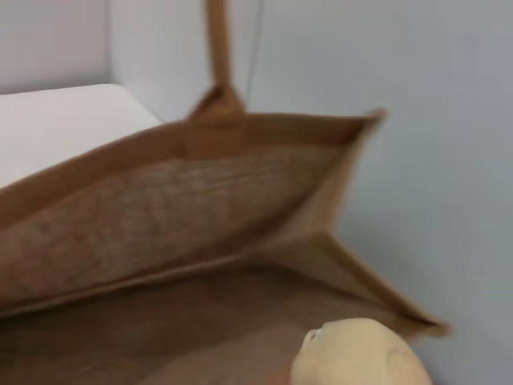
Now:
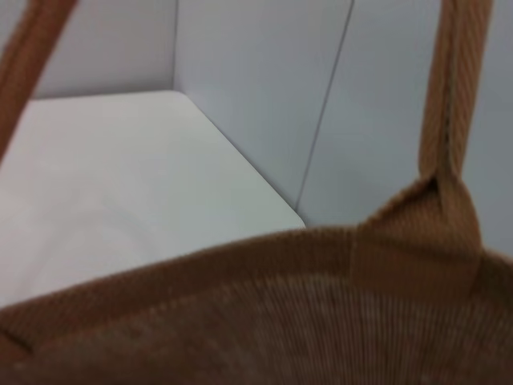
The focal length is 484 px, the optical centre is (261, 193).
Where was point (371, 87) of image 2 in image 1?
[283, 73]
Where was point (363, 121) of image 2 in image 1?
[279, 104]
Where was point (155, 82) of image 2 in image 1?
[90, 78]
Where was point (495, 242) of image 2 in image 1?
[386, 197]
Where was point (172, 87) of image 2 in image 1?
[109, 80]
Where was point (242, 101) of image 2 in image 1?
[174, 92]
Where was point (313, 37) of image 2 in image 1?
[232, 30]
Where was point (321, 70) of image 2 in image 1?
[241, 60]
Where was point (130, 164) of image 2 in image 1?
[69, 156]
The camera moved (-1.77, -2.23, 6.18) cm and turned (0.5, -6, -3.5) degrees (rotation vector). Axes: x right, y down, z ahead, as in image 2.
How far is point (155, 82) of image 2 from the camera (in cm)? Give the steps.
Match in image 1: (90, 78)
Lens distortion: small
Without the rotation = (90, 78) rotated by (-0.5, 6, 3.5) degrees = (152, 77)
Parallax in y = 77 - 82 = -5 px, too small to triangulate
Depth ~ 83.6 cm
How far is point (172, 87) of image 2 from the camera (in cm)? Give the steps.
Match in image 1: (109, 80)
Lens distortion: small
Without the rotation = (109, 80) rotated by (-0.5, 6, 3.5) degrees = (170, 80)
Parallax in y = 80 - 87 = -7 px, too small to triangulate
Depth ~ 86.2 cm
